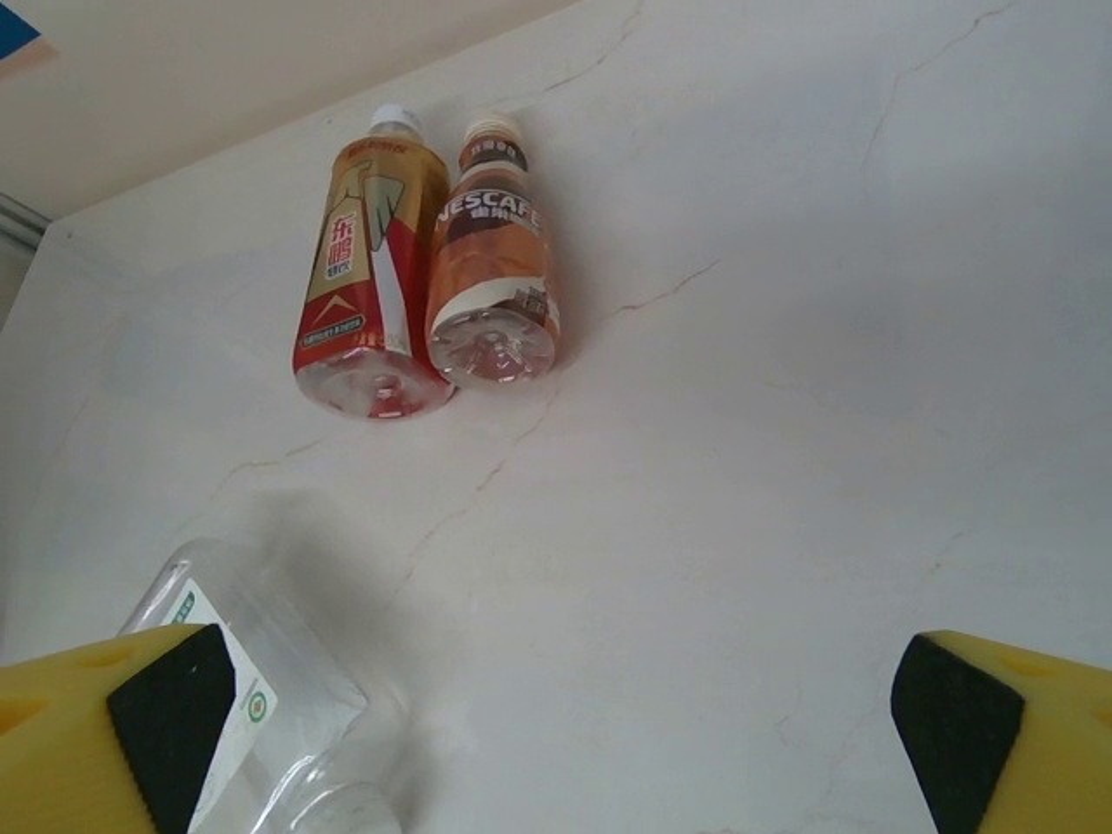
width of the brown bottle seen at <492, 296> ... 51 mm
range to the label seen at <256, 699> ... 264 mm
